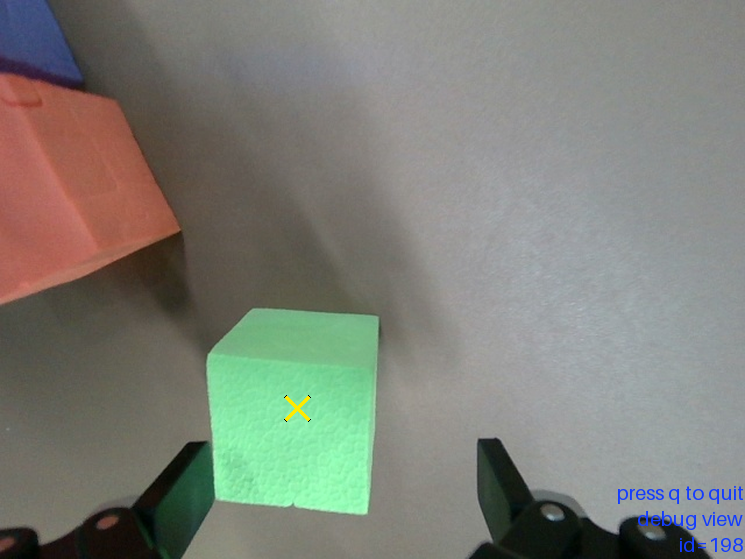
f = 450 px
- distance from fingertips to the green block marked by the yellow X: 24 millimeters.
